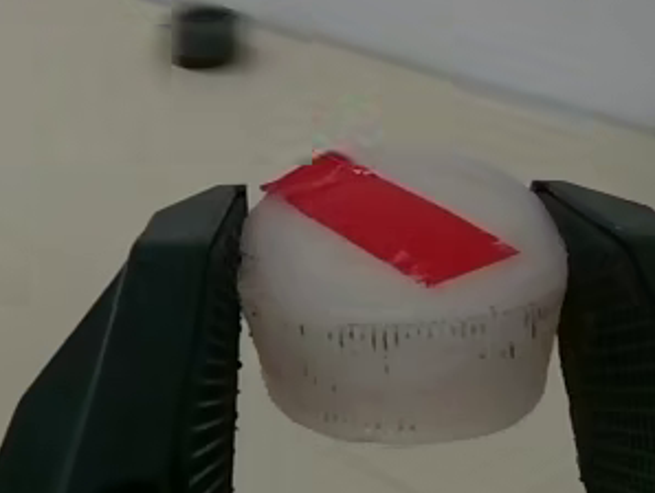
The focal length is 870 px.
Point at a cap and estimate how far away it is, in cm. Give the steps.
Location: (401, 291)
Edge pixels: (242, 279), (556, 317)
Size in the image = √((556 − 242)² + (317 − 279)²) = 316 px
Physical size ≈ 3.1 cm
Depth = focal length × physical size ÷ size in the image = 870 × 3.1 ÷ 316 = 8.5 cm
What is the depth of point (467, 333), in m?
0.080
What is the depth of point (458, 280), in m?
0.082
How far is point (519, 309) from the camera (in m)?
0.081
